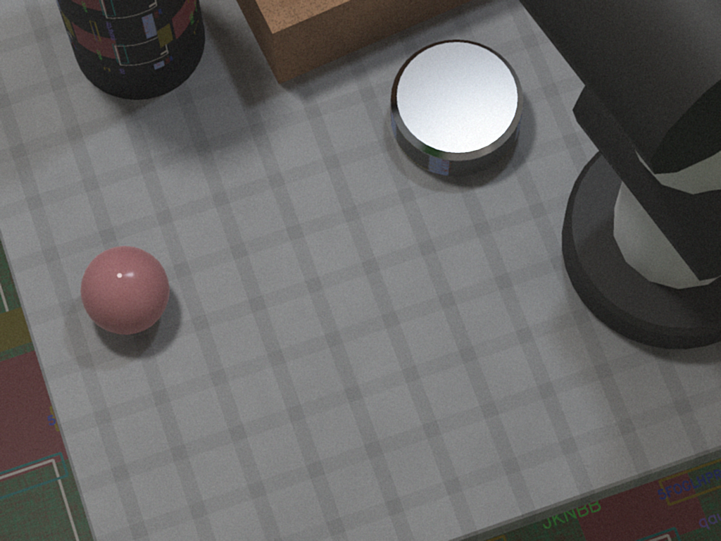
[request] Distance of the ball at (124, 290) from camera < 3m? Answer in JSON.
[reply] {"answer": true}
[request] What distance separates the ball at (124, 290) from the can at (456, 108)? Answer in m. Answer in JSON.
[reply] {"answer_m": 0.24}
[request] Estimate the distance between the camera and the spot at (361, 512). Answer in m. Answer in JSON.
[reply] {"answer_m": 1.24}
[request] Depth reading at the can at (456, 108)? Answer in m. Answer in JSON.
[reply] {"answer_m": 1.29}
